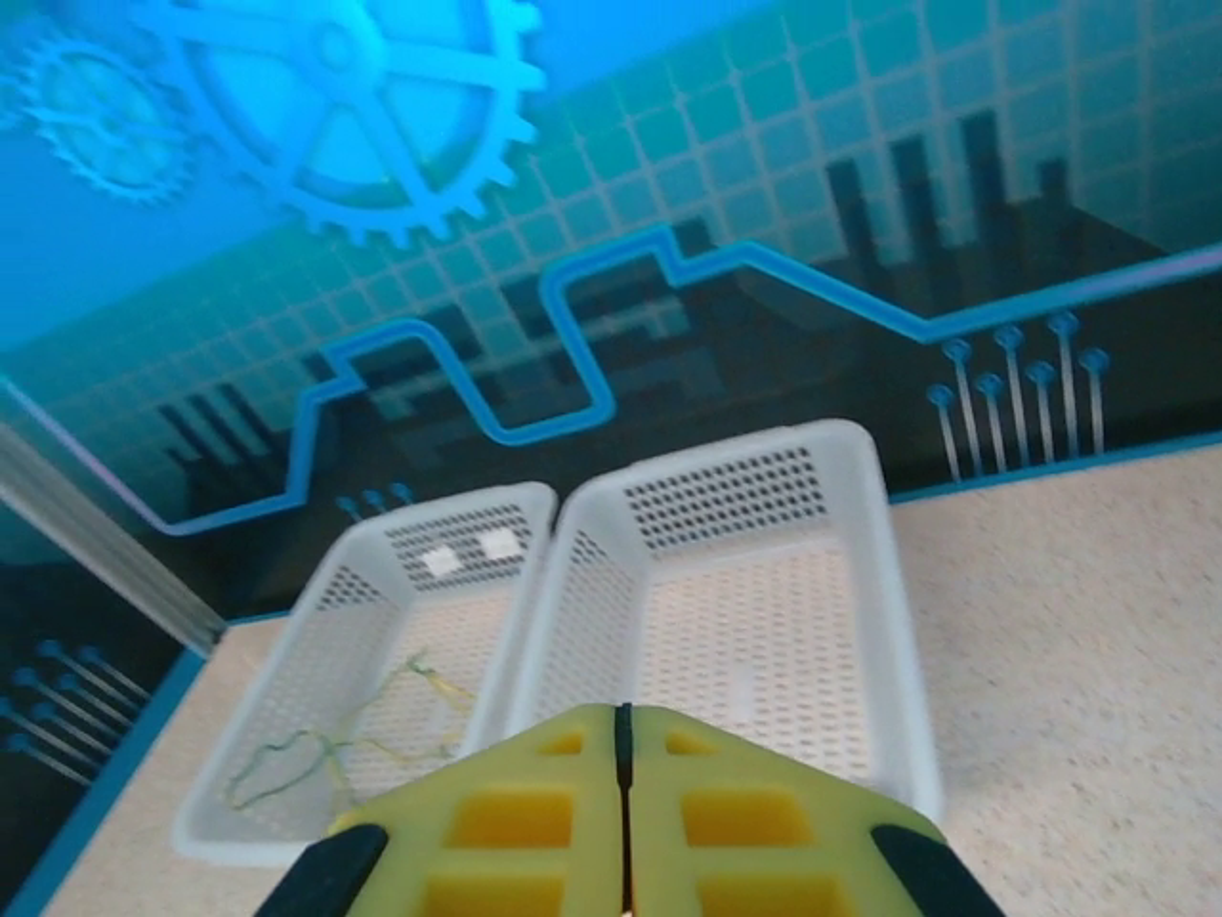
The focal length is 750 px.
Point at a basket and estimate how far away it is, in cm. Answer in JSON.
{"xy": [430, 577], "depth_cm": 79.7}
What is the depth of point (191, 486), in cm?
82.4
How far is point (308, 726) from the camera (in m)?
0.676
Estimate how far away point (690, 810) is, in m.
0.070
